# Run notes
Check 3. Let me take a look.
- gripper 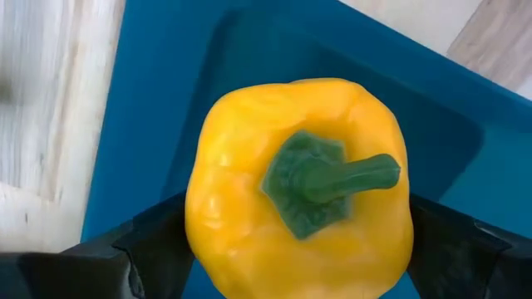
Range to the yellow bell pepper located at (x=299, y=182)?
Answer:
Around 2.8 in.
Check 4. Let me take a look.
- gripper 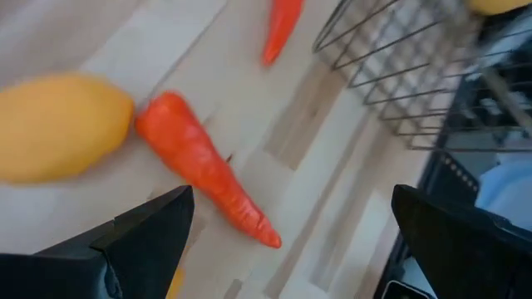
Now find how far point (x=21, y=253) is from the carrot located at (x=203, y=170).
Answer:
Just about 4.7 in.
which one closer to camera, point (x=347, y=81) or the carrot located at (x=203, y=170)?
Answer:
Should be the carrot located at (x=203, y=170).
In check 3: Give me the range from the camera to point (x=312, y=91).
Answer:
3.2 in, roughly.
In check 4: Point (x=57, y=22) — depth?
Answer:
Roughly 7.0 in from the viewpoint.
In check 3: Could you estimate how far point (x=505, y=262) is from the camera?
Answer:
2.2 in from the camera.
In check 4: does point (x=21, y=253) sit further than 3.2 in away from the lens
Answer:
Yep.
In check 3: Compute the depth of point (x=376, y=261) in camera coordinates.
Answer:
3.0 in, roughly.
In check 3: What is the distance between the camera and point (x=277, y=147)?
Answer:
It's roughly 3.0 in from the lens.
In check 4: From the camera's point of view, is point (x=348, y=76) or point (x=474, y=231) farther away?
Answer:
Point (x=348, y=76) is the more distant one.
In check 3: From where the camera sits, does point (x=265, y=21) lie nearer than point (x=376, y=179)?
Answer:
Nope.
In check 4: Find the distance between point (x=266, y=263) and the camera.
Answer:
Somewhere near 8.8 in.
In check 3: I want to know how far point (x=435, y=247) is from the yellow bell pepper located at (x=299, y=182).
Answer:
I'd say 1.8 in.
